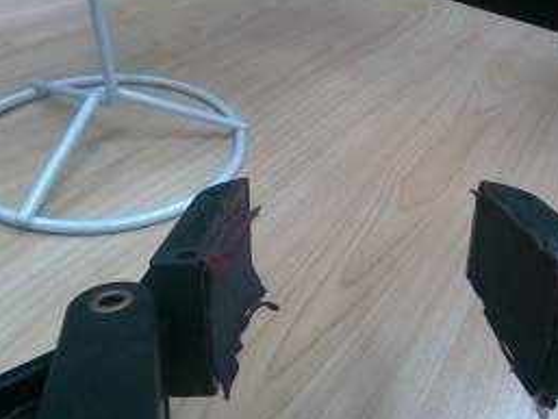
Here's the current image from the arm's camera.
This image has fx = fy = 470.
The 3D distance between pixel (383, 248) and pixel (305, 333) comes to 5.7 cm.
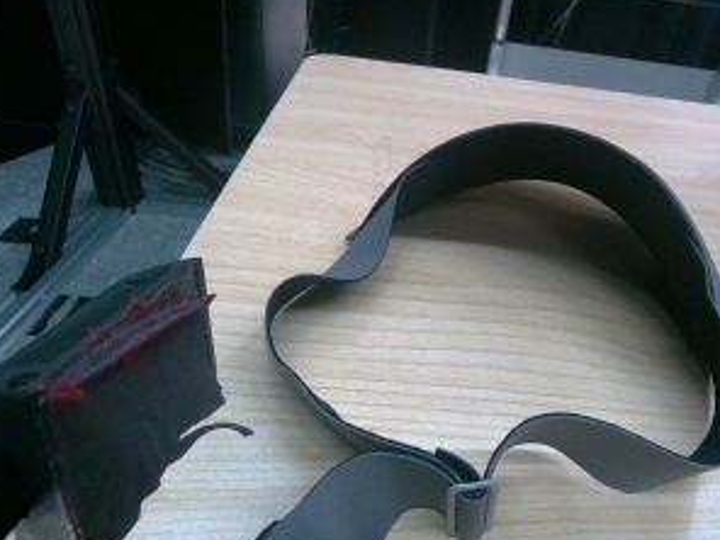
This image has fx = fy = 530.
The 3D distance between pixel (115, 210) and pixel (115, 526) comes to 147.9 cm.
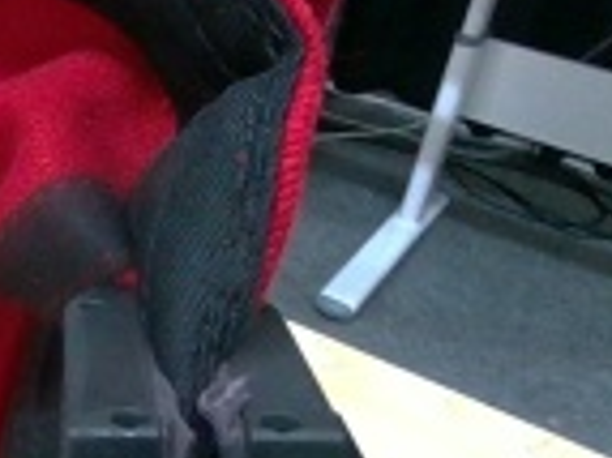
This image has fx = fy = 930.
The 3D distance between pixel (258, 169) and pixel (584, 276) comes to 189.4 cm.
